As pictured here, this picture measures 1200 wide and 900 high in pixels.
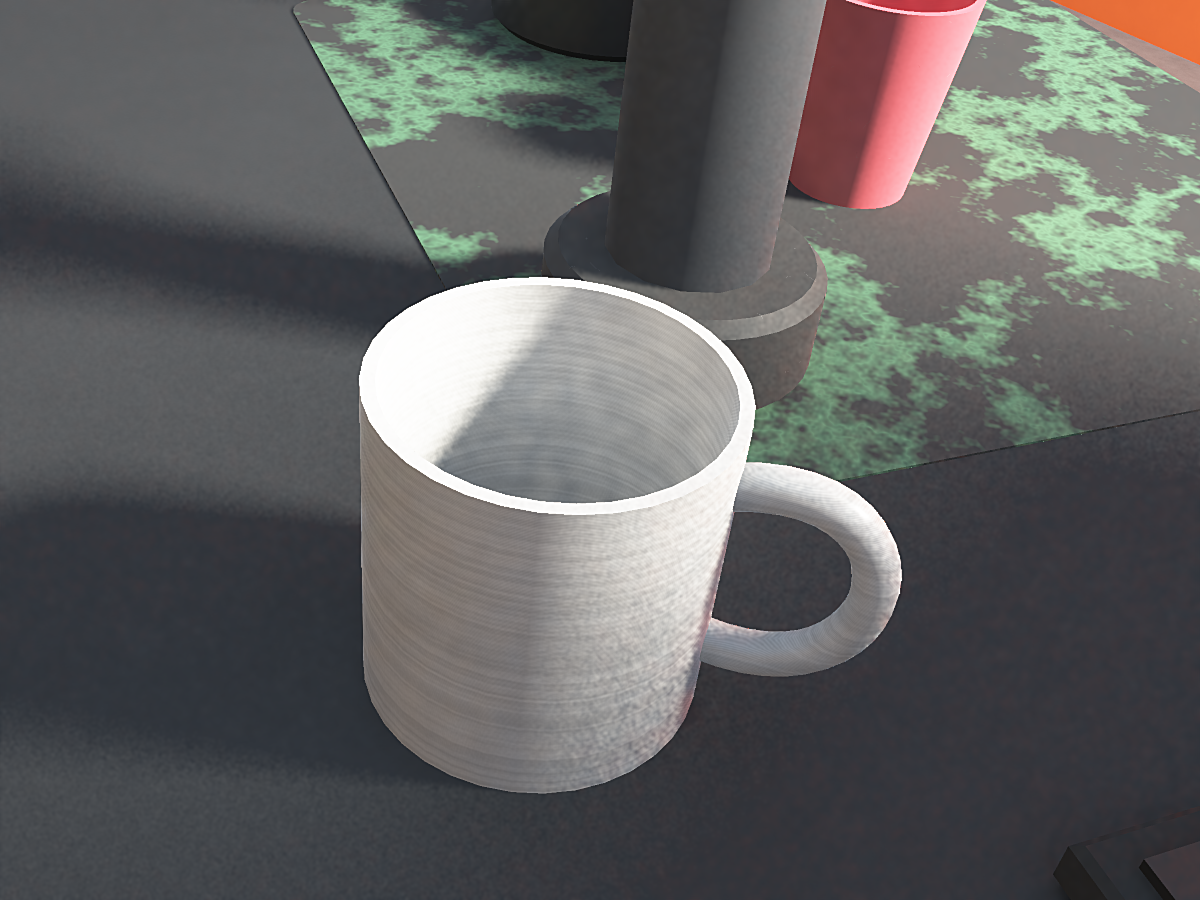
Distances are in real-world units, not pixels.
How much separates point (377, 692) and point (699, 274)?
15.3 centimetres

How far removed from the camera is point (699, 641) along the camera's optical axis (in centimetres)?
28.2

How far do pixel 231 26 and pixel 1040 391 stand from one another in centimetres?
37.7

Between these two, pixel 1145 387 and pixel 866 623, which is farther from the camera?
pixel 1145 387

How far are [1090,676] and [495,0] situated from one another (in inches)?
16.28

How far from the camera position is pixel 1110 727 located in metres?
0.31

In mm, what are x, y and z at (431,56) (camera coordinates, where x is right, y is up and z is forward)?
(-73, 170, 571)

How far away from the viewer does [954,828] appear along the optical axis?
28.5cm

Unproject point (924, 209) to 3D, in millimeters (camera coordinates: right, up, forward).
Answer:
(124, 92, 507)

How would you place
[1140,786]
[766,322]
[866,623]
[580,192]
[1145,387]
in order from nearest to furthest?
[866,623] → [1140,786] → [766,322] → [1145,387] → [580,192]

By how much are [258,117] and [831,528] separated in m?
0.34

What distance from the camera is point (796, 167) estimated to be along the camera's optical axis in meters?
0.51

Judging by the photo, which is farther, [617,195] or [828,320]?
[828,320]

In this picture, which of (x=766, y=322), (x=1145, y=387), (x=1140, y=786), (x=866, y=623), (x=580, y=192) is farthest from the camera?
(x=580, y=192)

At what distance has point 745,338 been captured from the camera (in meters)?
0.37

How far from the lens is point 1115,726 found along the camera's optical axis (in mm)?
312

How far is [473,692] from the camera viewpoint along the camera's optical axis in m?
0.26

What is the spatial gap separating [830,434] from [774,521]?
0.04m

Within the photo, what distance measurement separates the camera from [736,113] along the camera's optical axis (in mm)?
342

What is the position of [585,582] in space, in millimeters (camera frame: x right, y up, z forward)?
(-3, -24, 242)

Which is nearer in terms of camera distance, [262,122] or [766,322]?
[766,322]

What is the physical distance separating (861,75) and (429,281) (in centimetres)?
16.9

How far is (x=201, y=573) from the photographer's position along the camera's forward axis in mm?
320
